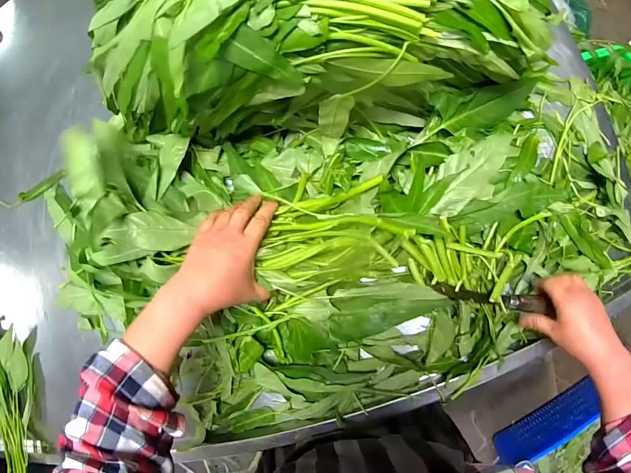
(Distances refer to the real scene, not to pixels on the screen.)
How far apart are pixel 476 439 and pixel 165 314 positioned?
1.299 meters

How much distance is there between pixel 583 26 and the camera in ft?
2.366

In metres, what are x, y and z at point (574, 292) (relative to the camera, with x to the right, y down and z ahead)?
(0.285, 0.068, 0.343)

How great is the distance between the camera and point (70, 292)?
48.0 cm

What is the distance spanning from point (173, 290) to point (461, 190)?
1.055ft

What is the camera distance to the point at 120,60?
31.5cm

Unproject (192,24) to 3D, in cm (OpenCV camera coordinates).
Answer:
(-10.9, -16.8, 25.9)

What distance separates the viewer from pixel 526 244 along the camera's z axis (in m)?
0.421

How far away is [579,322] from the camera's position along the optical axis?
1.043 ft

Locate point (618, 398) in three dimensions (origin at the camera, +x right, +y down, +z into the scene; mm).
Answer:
(301, 180, 265)

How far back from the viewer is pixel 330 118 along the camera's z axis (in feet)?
1.232

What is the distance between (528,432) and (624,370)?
1001mm

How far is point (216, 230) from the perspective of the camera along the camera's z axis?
0.391 meters

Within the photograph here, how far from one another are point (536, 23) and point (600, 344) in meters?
0.336

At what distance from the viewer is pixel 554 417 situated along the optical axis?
97.3 cm

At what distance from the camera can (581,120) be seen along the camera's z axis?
0.420 m

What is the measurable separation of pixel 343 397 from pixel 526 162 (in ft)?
1.196
